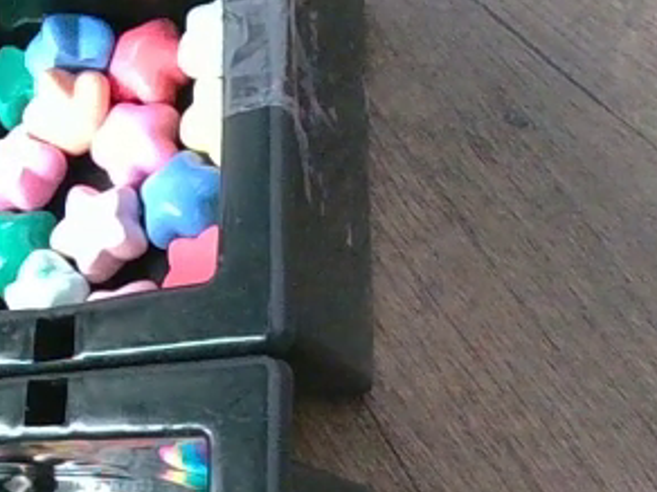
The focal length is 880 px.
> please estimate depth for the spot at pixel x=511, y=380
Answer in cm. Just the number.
17.9
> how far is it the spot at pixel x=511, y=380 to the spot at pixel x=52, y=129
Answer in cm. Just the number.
12.7
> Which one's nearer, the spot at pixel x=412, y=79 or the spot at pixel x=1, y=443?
spot at pixel x=1, y=443
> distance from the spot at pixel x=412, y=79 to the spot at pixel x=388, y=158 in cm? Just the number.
2.0
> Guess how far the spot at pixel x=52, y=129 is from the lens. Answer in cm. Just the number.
22.0
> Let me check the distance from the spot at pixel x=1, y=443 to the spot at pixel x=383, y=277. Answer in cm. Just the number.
9.8
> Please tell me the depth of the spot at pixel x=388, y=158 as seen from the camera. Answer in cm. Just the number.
20.6
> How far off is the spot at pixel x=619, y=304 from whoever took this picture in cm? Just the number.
17.7
